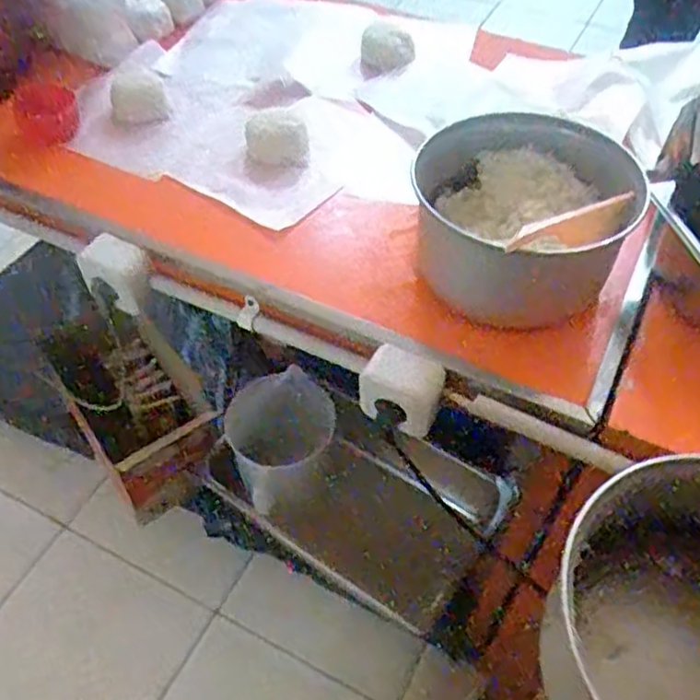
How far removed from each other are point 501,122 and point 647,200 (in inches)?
7.05

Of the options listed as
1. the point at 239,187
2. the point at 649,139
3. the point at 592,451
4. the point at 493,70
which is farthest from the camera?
the point at 493,70

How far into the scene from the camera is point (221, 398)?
834mm

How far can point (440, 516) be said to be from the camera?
30.78 inches

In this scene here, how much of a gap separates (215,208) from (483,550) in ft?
1.681

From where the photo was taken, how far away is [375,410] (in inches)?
29.57

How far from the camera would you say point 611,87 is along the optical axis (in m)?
1.019

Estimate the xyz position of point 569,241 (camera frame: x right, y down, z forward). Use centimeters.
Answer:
(21.4, -10.6, 67.6)

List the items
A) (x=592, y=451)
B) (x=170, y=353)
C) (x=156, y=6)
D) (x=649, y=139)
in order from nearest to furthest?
(x=592, y=451) → (x=170, y=353) → (x=649, y=139) → (x=156, y=6)

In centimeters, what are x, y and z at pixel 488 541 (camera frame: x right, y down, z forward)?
(15.5, 21.4, 77.5)

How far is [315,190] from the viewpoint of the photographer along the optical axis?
0.996 metres

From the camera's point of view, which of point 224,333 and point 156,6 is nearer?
point 224,333

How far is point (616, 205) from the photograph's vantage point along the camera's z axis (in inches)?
27.53

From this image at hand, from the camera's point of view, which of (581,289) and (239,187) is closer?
(581,289)

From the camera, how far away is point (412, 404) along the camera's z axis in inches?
29.36

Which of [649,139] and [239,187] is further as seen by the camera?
[649,139]

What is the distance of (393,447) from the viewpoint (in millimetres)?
764

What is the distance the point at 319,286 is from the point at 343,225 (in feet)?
0.288

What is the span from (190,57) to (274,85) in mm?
217

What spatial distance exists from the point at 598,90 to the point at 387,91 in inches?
12.48

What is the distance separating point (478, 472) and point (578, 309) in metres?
0.217

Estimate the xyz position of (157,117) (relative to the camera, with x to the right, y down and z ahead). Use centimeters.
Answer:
(-27.6, -33.4, 99.7)

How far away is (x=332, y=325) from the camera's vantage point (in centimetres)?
80.7
